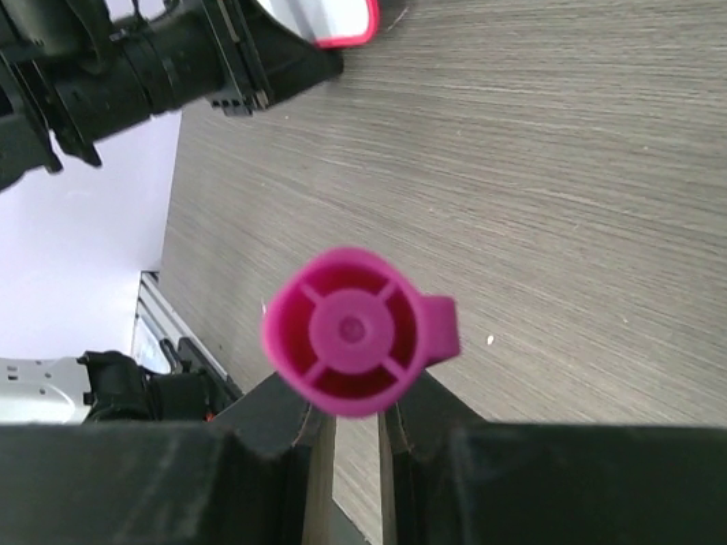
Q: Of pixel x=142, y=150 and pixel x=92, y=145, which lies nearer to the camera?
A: Pixel x=92, y=145
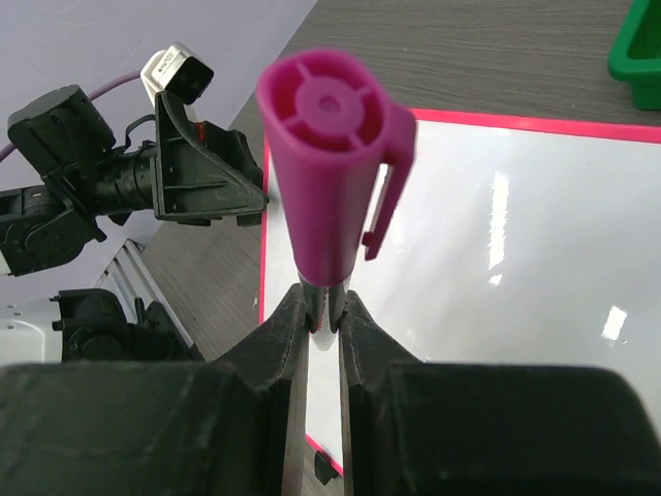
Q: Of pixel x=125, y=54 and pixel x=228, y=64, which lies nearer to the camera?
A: Pixel x=125, y=54
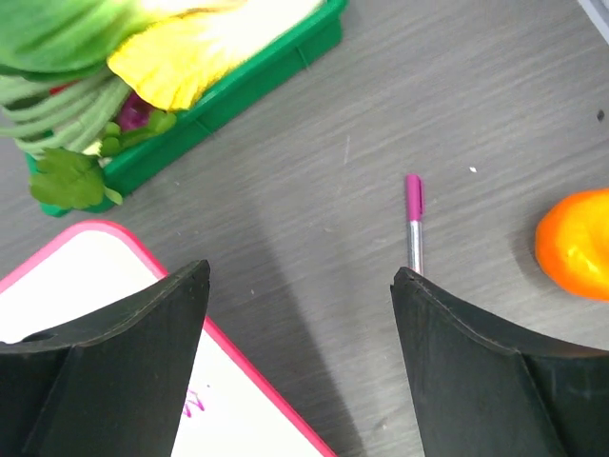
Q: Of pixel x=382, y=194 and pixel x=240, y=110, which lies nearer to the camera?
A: Pixel x=382, y=194
